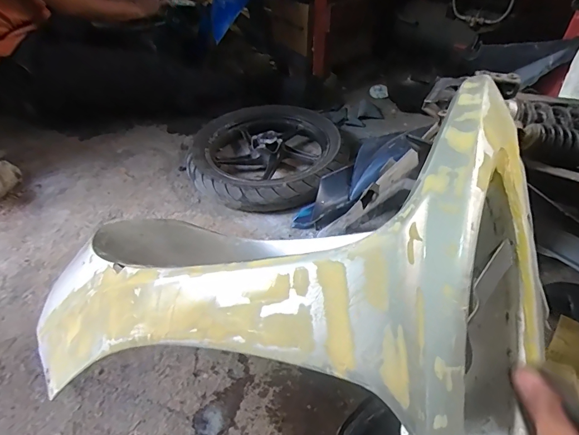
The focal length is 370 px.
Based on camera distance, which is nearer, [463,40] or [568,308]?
[568,308]

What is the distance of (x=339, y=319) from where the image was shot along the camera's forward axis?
0.970ft

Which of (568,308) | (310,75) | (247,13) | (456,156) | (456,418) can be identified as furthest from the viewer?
(247,13)

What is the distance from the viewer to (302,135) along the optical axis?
1.272m

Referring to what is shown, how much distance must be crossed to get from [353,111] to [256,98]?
597 mm

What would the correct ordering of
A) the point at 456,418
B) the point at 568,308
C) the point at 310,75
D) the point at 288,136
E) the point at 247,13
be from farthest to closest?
the point at 247,13
the point at 310,75
the point at 288,136
the point at 568,308
the point at 456,418

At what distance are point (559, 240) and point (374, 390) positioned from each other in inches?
27.92

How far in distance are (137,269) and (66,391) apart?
0.423 metres

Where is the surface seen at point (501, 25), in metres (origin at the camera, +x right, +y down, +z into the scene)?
(0.692, -0.627, 1.196)

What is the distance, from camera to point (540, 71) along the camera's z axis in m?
0.914

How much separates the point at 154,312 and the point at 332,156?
30.75 inches

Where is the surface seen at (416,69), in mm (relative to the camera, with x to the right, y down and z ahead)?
(489, -566, 1419)

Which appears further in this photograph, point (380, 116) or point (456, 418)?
point (380, 116)

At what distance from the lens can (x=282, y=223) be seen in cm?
99.3

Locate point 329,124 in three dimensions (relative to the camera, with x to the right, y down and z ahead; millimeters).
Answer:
(126, -295, 1183)

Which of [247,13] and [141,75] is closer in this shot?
[141,75]

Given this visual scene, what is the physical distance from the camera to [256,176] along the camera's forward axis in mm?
1181

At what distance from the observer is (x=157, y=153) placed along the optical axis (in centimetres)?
124.8

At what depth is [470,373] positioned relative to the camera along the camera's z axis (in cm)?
33.0

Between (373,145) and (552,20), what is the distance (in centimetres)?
80.2

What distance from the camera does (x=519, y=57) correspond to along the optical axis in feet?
3.018

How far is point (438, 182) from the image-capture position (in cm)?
31.7

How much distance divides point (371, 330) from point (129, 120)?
4.377ft
